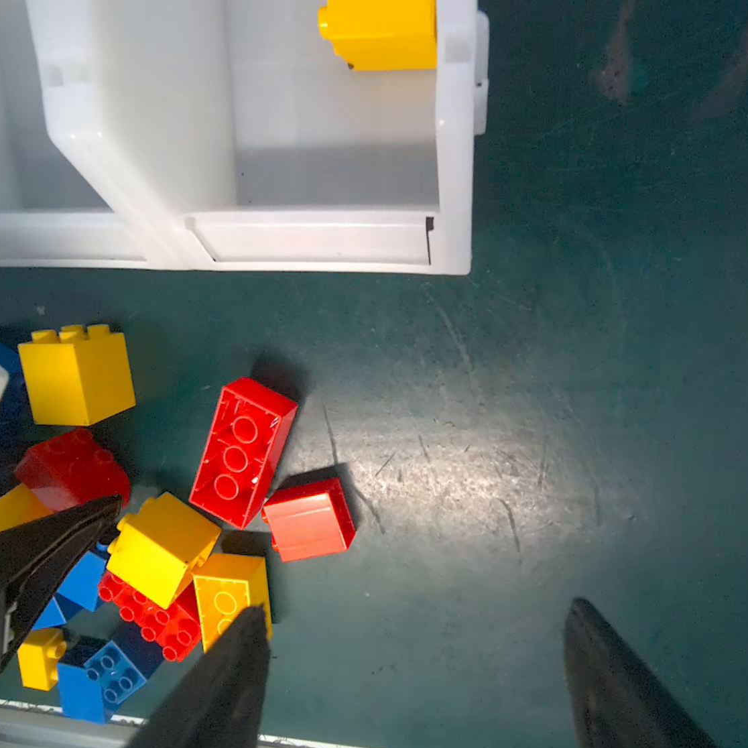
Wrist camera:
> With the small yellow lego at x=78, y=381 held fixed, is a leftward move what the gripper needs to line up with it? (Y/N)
Y
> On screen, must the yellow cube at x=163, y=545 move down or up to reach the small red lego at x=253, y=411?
up
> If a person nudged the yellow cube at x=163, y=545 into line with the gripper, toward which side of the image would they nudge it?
right
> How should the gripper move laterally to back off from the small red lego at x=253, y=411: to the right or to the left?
right
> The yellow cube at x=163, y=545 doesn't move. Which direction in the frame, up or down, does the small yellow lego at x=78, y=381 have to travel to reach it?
down
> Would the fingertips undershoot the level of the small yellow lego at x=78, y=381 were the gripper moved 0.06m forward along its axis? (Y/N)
Y
